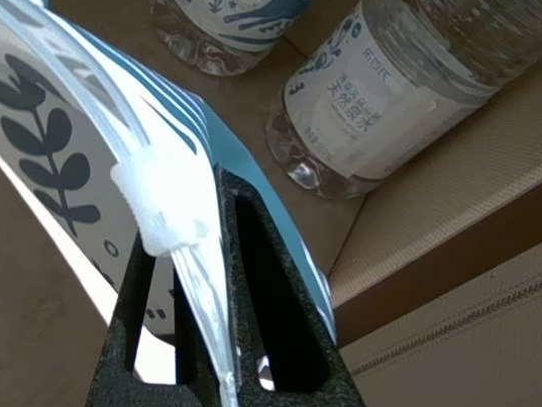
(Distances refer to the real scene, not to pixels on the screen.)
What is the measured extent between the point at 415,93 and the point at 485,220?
0.07 meters

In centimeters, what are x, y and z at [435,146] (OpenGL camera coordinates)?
(7.5, 2.7, -32.7)

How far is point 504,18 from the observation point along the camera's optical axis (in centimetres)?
26.3

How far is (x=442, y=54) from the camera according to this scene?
273mm

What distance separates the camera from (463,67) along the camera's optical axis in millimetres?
275

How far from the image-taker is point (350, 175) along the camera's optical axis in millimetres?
320

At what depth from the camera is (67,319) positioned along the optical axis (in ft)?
0.72

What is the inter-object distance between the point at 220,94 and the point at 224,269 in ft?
0.83

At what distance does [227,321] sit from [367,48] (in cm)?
21.7

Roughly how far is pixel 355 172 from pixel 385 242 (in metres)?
0.04

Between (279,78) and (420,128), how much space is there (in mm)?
106

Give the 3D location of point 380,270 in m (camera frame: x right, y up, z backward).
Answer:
(0.041, -0.026, -0.268)

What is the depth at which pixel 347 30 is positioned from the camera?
29.6cm

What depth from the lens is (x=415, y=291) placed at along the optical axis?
257mm

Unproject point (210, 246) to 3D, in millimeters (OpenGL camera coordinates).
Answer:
(-9, -6, -95)

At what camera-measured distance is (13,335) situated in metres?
0.20

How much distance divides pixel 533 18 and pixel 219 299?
21.5 cm

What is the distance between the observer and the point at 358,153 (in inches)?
12.17
